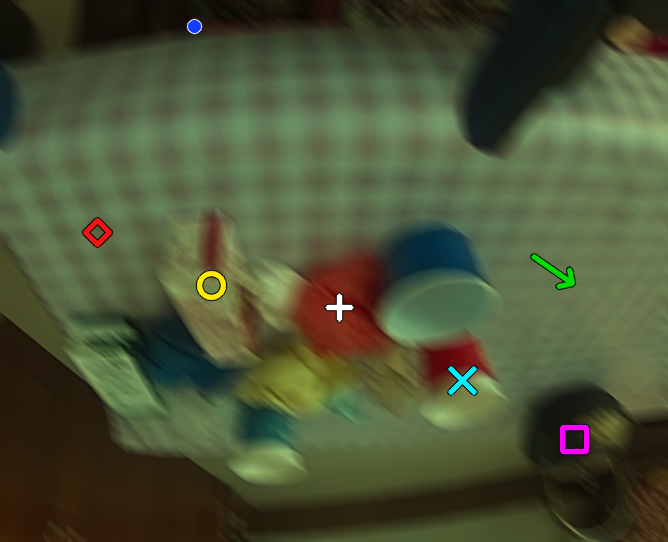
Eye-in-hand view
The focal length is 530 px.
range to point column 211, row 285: 12 in
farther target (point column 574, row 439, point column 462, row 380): point column 574, row 439
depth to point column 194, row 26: 23 in
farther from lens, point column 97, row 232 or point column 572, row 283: point column 572, row 283
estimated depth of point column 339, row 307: 14 in
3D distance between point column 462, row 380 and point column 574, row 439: 11 in
